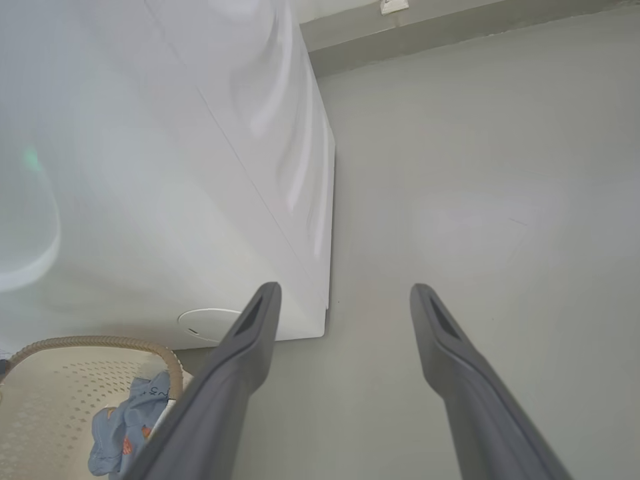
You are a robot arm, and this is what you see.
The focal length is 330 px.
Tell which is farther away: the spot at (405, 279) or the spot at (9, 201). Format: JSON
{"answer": "spot at (405, 279)"}
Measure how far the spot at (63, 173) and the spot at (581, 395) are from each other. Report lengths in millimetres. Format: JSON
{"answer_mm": 487}
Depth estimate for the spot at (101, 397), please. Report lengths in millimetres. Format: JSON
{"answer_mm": 467}
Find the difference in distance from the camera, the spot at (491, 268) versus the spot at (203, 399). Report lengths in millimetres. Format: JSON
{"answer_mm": 365}
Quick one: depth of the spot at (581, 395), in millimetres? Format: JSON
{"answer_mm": 303}
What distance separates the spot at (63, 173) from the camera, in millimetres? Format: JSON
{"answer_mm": 220}
